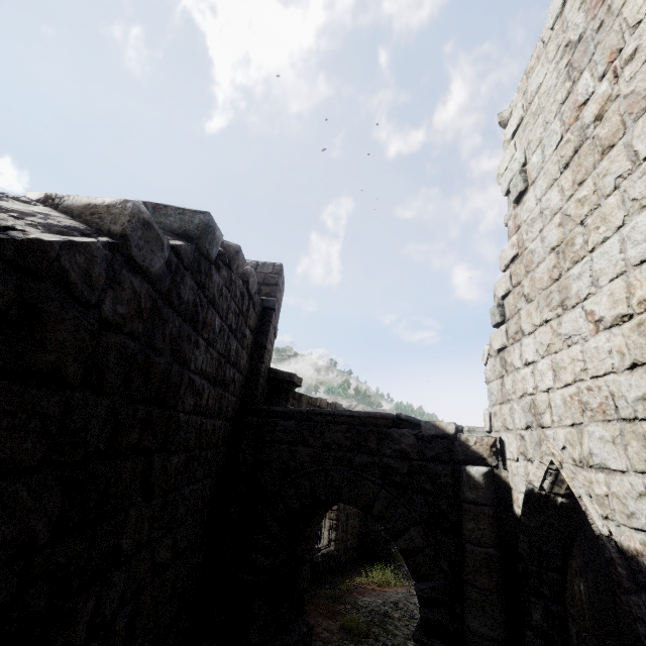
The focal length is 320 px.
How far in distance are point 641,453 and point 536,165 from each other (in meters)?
3.84

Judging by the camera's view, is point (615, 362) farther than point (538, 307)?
No

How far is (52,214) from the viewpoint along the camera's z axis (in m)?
2.22

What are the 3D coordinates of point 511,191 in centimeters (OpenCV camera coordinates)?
(298, -209, 512)

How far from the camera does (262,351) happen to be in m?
7.65

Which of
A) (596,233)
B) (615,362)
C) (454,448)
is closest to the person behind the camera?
(615,362)

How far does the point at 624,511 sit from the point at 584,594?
1956 millimetres

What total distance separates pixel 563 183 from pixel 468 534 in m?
4.83

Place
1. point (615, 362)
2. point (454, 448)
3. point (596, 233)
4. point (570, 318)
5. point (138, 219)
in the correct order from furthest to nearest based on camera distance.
point (454, 448) → point (570, 318) → point (596, 233) → point (615, 362) → point (138, 219)

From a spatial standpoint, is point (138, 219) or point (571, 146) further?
point (571, 146)

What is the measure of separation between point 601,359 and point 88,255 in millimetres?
4342

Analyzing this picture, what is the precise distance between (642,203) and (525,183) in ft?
7.57

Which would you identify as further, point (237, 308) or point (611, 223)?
point (237, 308)

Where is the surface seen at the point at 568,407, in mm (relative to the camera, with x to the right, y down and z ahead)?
(2689, 922, 3533)

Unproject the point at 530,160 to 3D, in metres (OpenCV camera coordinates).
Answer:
(3.04, -2.37, 4.73)

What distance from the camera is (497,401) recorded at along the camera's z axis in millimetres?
5410

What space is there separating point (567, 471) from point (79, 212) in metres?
5.05

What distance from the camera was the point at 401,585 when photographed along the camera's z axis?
12.6 metres

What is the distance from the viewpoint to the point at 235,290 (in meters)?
5.51

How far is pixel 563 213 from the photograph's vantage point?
3.83 meters

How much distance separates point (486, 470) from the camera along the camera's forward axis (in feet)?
15.8

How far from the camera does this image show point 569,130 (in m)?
3.81

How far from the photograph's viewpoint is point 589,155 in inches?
135
